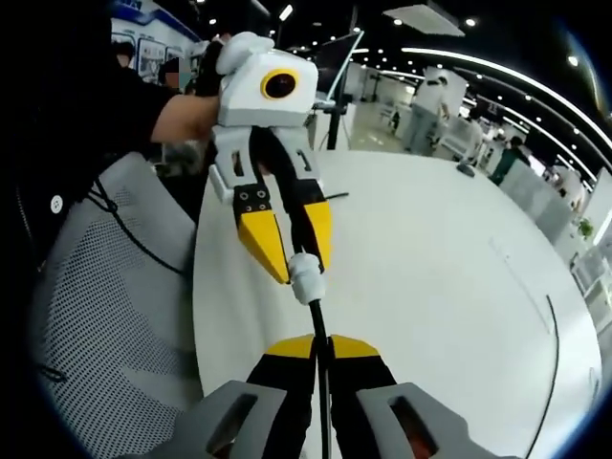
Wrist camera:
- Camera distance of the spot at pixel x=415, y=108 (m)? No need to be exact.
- 2.5 metres.
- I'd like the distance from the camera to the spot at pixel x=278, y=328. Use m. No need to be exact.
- 0.2 metres.
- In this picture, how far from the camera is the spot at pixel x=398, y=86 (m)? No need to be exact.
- 3.9 metres.
